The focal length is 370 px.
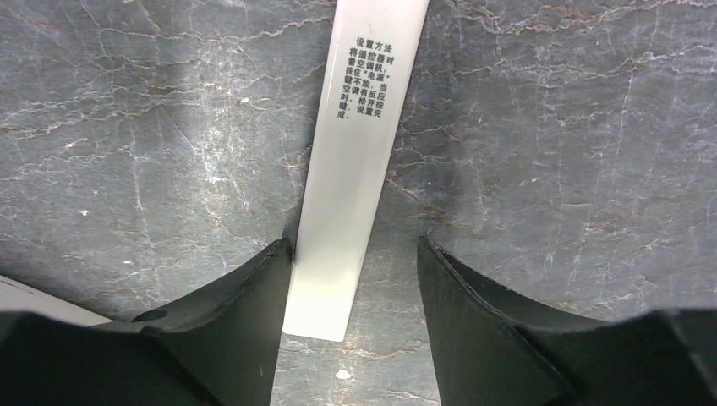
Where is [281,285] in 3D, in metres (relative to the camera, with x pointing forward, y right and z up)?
(0.129, -0.026, -0.029)

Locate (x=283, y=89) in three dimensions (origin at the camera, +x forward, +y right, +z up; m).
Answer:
(0.130, -0.026, 0.041)

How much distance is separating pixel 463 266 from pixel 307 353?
10.3 centimetres

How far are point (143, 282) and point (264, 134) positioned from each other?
0.088 metres

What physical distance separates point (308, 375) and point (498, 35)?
0.171 meters

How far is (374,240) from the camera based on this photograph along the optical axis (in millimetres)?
154

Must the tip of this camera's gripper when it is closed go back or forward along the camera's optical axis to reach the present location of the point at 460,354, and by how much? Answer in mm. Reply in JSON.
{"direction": "back", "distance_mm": 62}

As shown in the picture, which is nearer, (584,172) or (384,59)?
(384,59)

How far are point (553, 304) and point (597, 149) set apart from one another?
73 mm

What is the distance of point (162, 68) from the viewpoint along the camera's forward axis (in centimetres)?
12.7

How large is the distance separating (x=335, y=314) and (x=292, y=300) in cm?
2.0

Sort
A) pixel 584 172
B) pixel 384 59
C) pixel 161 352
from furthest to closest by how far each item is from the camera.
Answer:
pixel 584 172 > pixel 384 59 > pixel 161 352

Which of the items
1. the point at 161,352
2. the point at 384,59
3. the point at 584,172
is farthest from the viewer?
the point at 584,172

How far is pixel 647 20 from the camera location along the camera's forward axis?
12.3 cm

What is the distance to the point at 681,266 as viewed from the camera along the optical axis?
0.161 meters

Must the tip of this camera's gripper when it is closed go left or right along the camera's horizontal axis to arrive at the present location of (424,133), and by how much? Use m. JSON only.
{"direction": "right", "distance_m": 0.027}

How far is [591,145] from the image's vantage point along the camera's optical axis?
139 millimetres

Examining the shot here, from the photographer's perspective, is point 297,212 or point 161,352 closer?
point 161,352

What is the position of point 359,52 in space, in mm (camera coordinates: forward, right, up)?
(122, 1, 51)

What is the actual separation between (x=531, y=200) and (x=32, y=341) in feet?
0.502

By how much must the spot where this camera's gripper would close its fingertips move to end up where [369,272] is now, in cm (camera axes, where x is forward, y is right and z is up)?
(1.0, 0.7, -1.3)

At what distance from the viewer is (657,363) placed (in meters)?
0.035

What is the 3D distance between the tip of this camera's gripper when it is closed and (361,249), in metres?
0.005

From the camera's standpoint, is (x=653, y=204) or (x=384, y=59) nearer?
(x=384, y=59)

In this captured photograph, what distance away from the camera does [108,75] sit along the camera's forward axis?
5.01 inches

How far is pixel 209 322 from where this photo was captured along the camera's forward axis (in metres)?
0.068

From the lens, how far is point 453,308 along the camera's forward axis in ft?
0.305
